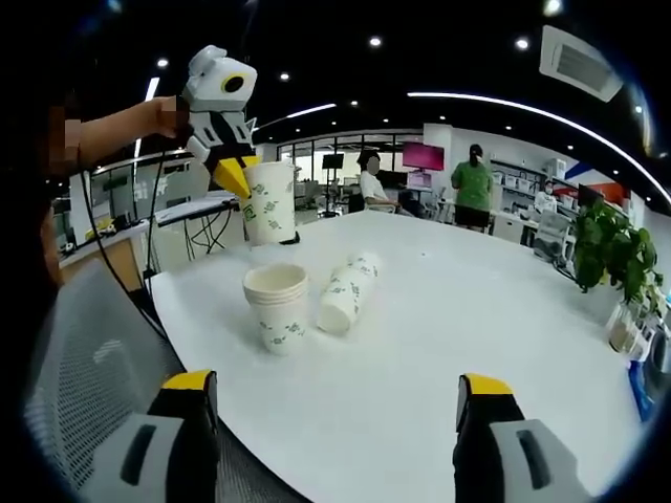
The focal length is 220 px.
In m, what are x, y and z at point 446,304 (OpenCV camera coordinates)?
(0.204, 0.065, 0.372)

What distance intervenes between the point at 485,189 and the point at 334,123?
471.4 cm

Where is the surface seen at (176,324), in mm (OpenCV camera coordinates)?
(-265, 92, 291)

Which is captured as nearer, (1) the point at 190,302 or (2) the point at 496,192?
(1) the point at 190,302

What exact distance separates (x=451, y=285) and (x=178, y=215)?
68.5 cm

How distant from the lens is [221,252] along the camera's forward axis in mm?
609

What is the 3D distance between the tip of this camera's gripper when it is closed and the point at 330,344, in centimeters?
16.4

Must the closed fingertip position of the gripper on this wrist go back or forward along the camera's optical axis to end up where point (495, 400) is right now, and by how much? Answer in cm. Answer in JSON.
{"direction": "back", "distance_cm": 6.6}

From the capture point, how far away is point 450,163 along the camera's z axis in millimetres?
3995

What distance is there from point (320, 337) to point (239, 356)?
0.113 m

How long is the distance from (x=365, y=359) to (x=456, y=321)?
0.181 m

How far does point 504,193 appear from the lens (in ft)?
11.254

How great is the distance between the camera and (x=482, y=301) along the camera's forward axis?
37.9cm

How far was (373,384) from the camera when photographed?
0.222 meters

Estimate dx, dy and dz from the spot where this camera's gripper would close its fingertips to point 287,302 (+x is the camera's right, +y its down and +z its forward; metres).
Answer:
(-0.062, -0.021, 0.097)

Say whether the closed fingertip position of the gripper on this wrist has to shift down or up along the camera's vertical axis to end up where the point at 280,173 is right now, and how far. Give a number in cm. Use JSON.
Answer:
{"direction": "up", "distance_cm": 15.3}

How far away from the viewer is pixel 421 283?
45.1 cm

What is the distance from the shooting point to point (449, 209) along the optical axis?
9.024ft

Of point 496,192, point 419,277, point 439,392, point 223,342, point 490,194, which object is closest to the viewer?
point 439,392

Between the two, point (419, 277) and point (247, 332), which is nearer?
point (247, 332)

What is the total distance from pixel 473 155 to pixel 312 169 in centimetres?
442.9

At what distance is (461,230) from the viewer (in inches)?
38.49

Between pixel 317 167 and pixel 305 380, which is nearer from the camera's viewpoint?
pixel 305 380

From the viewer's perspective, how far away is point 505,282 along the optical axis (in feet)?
1.499

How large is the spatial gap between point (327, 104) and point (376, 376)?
4639 mm

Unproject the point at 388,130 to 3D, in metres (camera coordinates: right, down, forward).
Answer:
(1.358, -3.620, 4.833)

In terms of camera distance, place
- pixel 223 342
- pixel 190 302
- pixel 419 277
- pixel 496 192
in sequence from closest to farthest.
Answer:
pixel 223 342 < pixel 190 302 < pixel 419 277 < pixel 496 192
